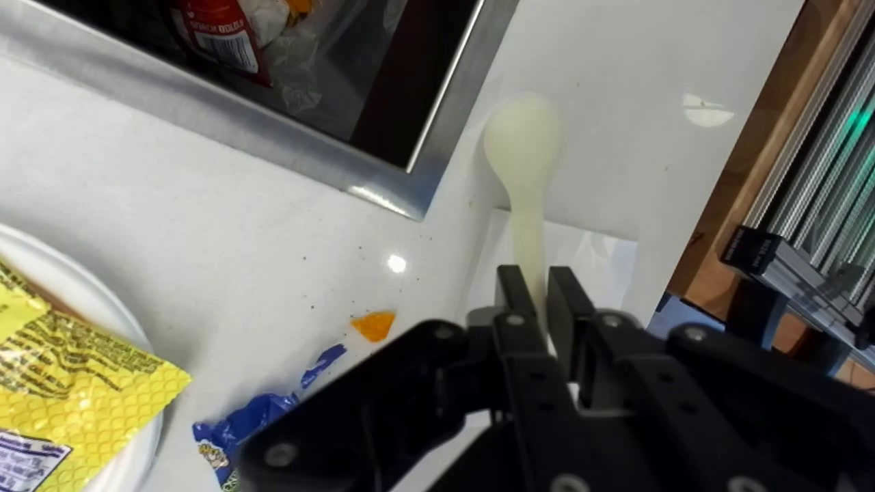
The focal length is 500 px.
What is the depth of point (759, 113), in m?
0.453
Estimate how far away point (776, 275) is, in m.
0.441
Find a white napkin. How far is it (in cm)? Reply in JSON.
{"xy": [595, 262], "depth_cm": 29.5}
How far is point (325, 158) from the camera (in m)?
0.199
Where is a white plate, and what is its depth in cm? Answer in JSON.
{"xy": [130, 321], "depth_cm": 16.9}
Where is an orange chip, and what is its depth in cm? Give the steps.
Position in the image: (374, 326)
Edges: (352, 326), (391, 326)
Size in pixels = 391 - 352 = 39 px
Real size ~ 1.9 cm
Depth = focal length * real size / size in pixels = 500 * 1.9 / 39 = 24.4 cm
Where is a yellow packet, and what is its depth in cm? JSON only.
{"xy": [89, 383], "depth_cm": 16.7}
